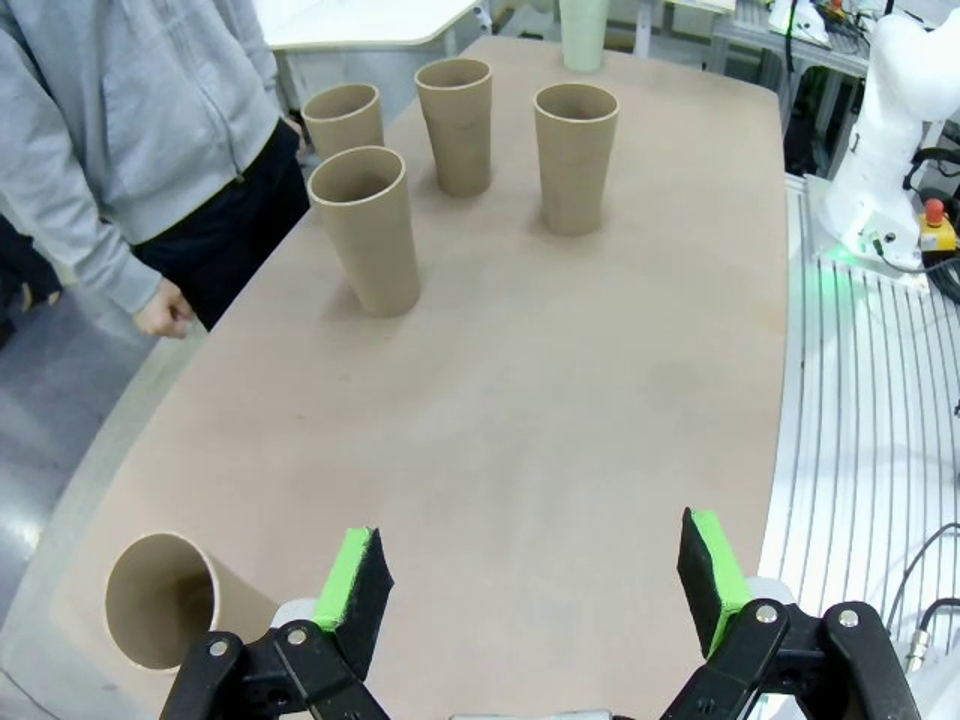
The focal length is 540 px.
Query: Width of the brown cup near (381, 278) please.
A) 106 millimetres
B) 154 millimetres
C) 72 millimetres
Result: C
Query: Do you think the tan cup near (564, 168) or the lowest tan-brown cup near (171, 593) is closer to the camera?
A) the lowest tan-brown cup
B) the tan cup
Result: A
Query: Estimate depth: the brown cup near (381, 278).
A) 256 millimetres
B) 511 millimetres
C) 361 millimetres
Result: B
